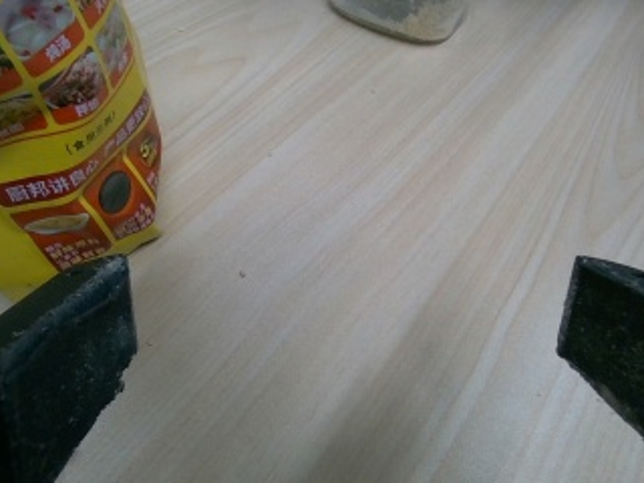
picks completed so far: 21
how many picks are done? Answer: 21 picks
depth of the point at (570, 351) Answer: roughly 8.7 cm
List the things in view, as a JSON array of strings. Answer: ["yellow and red printed packet", "light wood-grain surface", "partly visible clear or greyish object", "two dark gripper jaws"]
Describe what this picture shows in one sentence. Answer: A gripper with two dark jaws is over a light wood-grain surface, with a yellow and red printed packet at the left and part of a clear or greyish object at the top edge.
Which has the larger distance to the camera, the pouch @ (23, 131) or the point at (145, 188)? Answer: the point at (145, 188)
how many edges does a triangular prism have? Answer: A triangular prism has nine edges.
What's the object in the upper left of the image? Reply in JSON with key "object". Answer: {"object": "yellow and red packet with food pictures and Chinese text"}
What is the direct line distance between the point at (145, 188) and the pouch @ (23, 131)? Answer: roughly 4.1 cm
